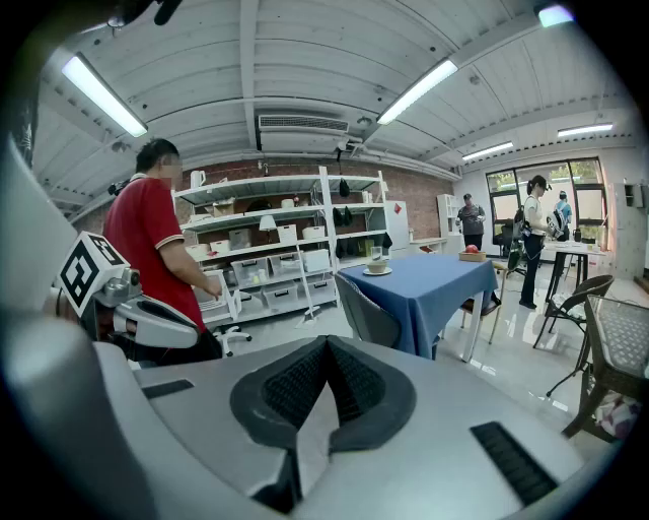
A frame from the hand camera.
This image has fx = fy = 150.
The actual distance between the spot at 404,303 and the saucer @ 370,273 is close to 33 centimetres.
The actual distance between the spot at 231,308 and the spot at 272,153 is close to 234 centimetres.
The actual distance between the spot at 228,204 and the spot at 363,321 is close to 192 centimetres.
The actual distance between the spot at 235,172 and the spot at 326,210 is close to 171 centimetres.
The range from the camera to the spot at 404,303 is 45 centimetres.
